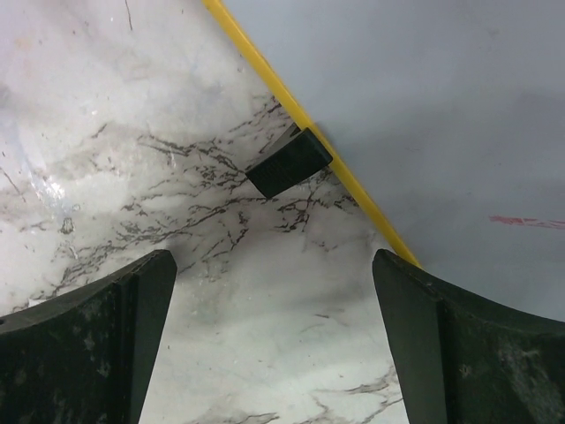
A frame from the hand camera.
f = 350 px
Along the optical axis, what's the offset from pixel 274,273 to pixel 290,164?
-0.028 meters
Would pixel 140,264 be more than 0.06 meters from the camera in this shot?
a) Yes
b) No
a
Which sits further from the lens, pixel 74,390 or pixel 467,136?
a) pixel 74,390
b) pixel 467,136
b
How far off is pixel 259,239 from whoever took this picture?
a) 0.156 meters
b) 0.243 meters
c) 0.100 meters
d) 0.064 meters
a
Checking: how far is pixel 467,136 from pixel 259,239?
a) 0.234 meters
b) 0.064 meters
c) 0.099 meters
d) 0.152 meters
c
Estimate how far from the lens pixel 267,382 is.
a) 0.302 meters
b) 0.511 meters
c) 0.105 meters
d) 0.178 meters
d
